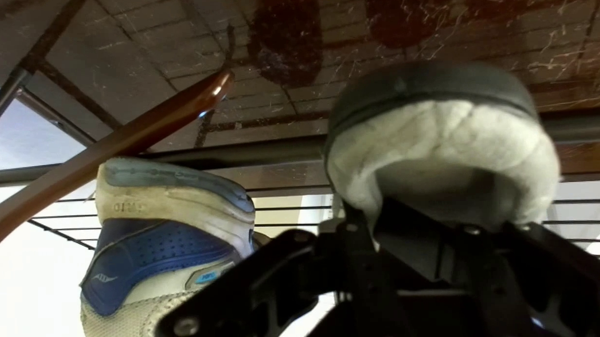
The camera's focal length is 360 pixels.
From this vantage point, how far off is the spot at pixel (283,125)? Use mm.
434mm
What depth would a depth sensor at the camera report for the spot at pixel (2,184)? Use mm.
289mm
If I'm looking through this camera, how far away is the spot at pixel (182,199)? Use mm.
199mm
Check whether the distance from the camera to the spot at pixel (51,100) is below 230mm.
no
Answer this for the image: the spot at pixel (407,17) closer to the camera than the spot at pixel (359,289)?
no
Guess how far the spot at pixel (402,153) is from the lens. Use mm.
116mm
Any idea how far the spot at pixel (407,17) is from the spot at pixel (51,100)? Use mm.
412mm
